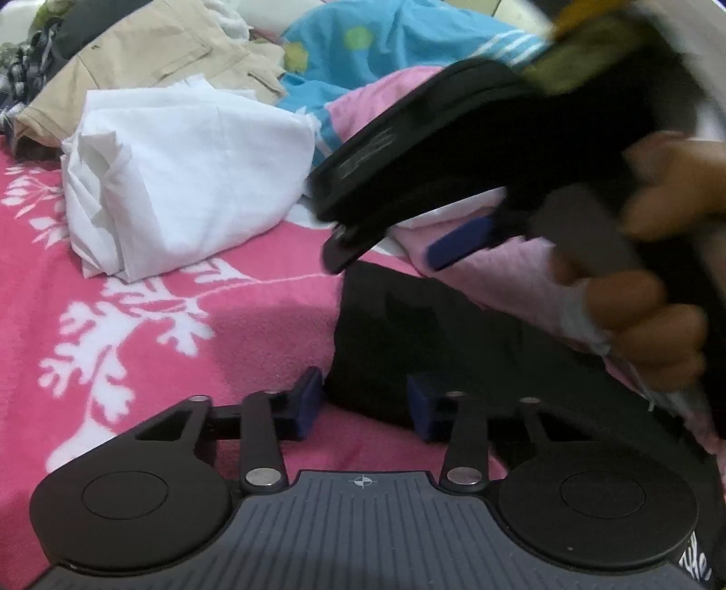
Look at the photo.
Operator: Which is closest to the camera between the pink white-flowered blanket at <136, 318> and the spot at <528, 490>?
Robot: the spot at <528, 490>
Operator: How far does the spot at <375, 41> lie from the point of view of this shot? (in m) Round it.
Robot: 0.42 m
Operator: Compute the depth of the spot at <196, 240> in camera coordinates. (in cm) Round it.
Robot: 19 cm
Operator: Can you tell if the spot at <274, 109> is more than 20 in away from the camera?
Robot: no
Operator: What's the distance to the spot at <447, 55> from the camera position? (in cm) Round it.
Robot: 41 cm
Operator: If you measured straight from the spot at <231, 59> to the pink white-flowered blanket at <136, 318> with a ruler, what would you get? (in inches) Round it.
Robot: 11 in
